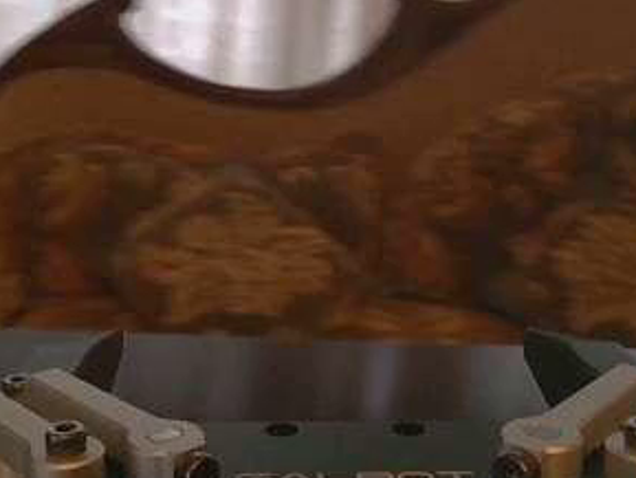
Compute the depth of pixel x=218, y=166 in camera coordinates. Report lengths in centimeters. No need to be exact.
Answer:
155 cm
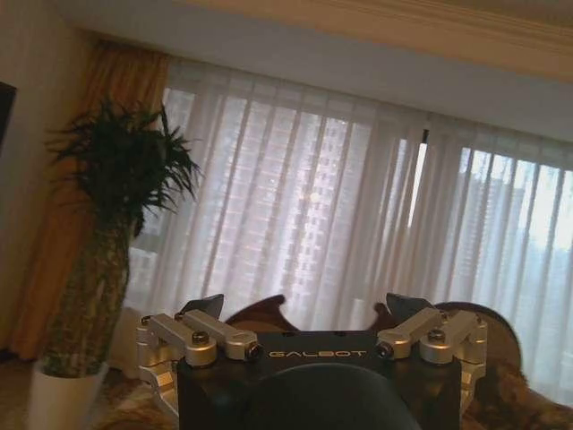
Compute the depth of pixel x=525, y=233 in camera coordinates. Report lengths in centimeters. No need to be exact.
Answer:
259 cm
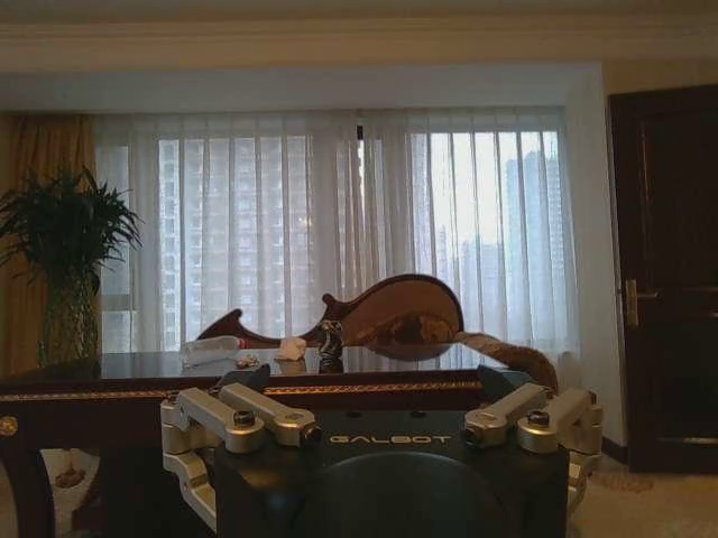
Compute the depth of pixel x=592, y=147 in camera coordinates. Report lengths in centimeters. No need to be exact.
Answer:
257 cm
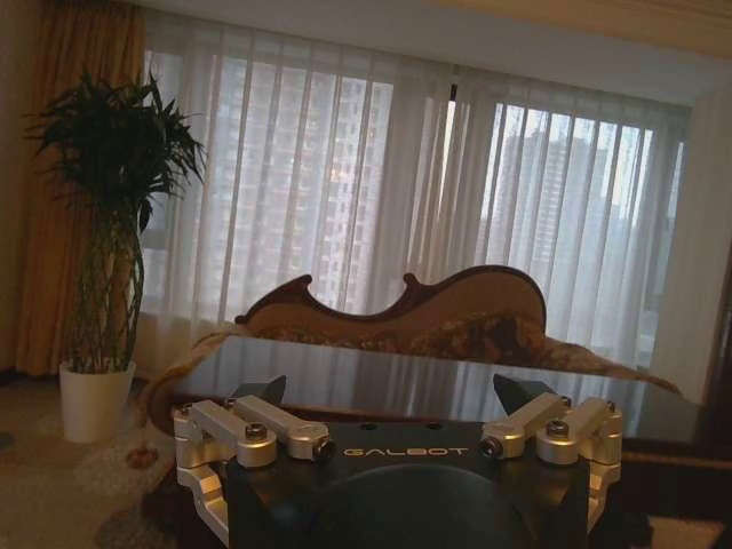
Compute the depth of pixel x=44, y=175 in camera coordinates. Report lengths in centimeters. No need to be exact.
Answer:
265 cm
